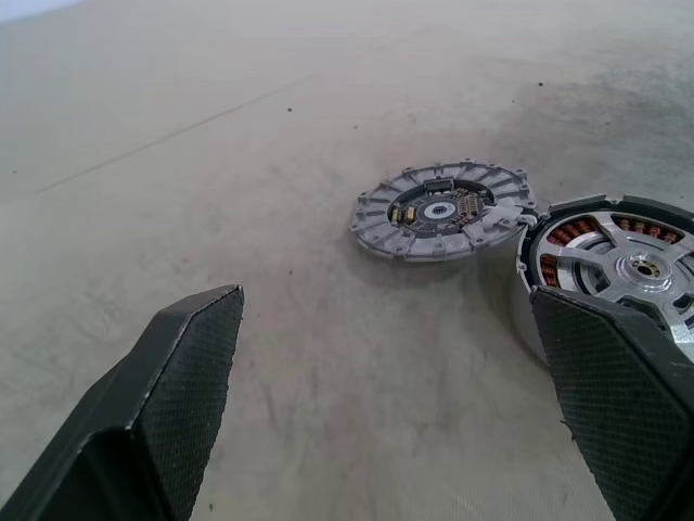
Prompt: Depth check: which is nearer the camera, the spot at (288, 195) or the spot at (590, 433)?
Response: It's the spot at (590, 433).

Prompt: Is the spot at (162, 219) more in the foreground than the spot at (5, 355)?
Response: no

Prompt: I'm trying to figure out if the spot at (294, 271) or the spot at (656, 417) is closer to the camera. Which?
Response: The spot at (656, 417) is closer.

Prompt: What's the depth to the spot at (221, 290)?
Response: Somewhere near 94 mm.

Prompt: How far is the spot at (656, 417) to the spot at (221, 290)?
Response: Close to 81 mm.

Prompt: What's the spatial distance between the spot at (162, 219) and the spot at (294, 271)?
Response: Around 103 mm.

